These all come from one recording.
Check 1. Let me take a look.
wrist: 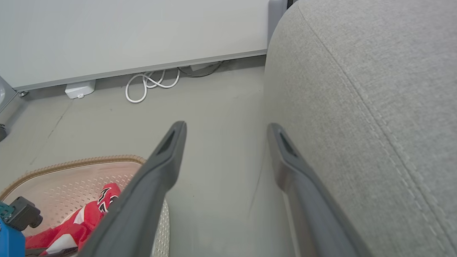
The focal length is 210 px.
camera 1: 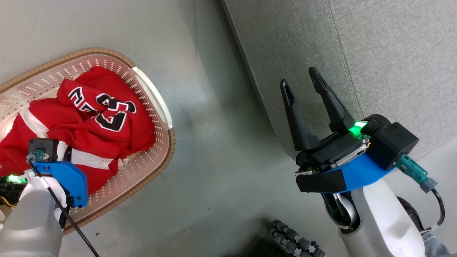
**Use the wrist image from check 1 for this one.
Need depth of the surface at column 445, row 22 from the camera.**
6.5 inches, roughly.

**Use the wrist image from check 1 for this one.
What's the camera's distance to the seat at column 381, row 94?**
Somewhere near 5.9 inches.

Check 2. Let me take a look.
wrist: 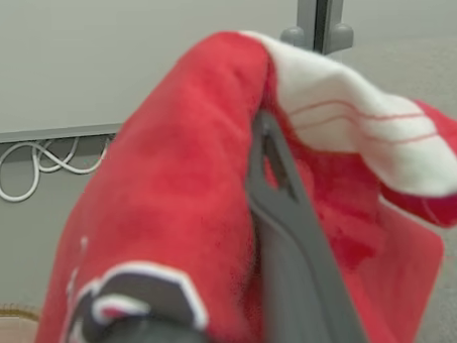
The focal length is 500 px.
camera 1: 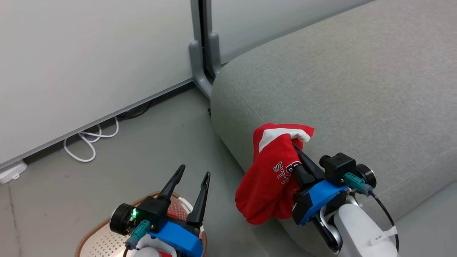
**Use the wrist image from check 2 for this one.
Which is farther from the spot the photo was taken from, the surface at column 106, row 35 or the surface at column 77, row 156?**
The surface at column 77, row 156 is further.

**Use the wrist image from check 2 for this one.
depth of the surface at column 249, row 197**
It's about 2.8 inches away.

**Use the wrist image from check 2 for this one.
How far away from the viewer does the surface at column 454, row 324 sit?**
I'd say 10.1 inches.

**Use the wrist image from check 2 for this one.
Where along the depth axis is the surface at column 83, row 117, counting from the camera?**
33.6 inches, roughly.

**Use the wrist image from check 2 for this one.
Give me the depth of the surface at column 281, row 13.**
Around 29.7 inches.

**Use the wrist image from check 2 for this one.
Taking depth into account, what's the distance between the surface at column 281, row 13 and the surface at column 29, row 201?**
Looks like 20.4 inches.

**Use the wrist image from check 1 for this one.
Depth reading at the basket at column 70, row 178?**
I'd estimate 15.2 inches.

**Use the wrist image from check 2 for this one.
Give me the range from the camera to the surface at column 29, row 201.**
The camera is 33.2 inches from the surface at column 29, row 201.

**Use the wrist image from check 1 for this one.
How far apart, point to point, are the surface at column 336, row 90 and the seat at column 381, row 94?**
About 1.4 inches, straight-line.

